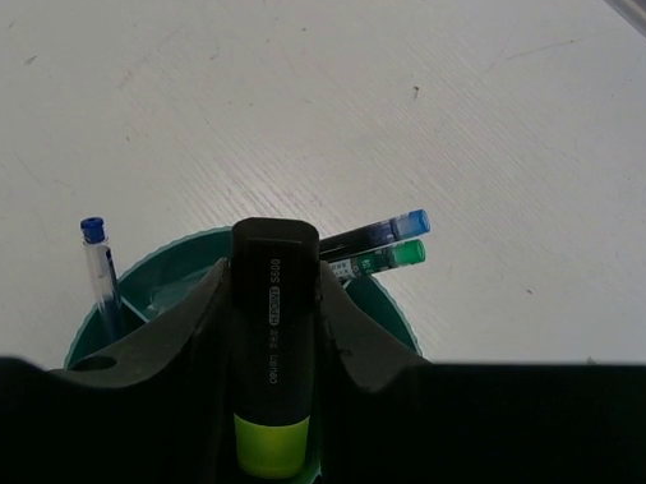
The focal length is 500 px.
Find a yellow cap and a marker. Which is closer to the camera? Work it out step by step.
Yellow cap: at (271, 450), depth ≈ 15.8 cm
Marker: at (413, 224), depth ≈ 19.2 cm
Compare the depths: 15.8 < 19.2
Closer: yellow cap
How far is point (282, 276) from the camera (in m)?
0.14
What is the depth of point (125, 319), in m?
0.21
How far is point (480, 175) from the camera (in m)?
0.33
